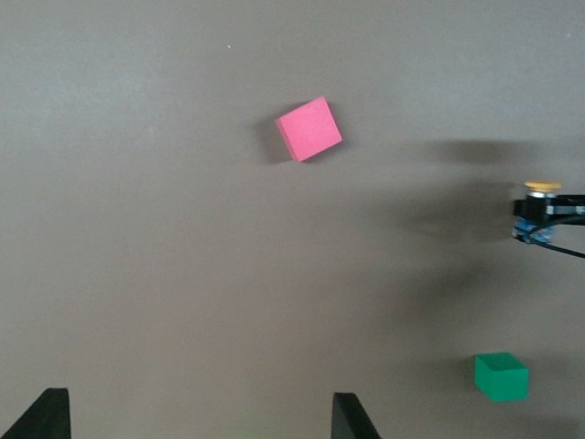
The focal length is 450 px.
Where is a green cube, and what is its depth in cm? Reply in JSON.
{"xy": [500, 376], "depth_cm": 63.0}
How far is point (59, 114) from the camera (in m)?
0.606
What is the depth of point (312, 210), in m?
0.629
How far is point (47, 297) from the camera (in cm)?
66.9
